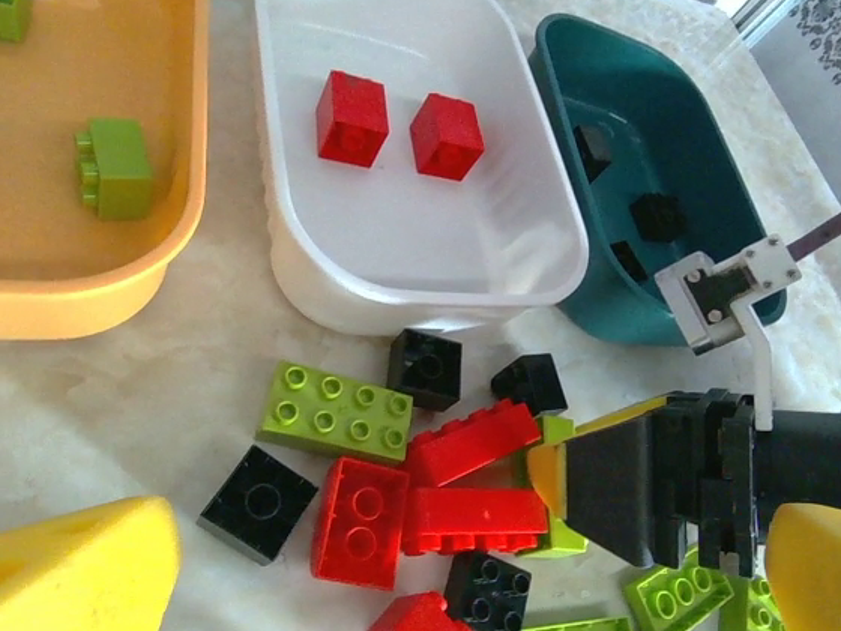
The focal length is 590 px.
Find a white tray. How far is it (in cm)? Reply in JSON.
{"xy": [382, 250], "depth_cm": 32.9}
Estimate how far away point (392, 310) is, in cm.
25.9
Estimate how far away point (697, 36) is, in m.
0.694
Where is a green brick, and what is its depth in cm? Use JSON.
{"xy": [322, 412], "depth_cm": 24.9}
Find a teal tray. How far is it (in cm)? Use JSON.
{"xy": [602, 78], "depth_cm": 47.1}
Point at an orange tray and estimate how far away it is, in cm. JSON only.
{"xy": [114, 44], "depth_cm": 30.3}
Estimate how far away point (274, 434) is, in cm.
24.5
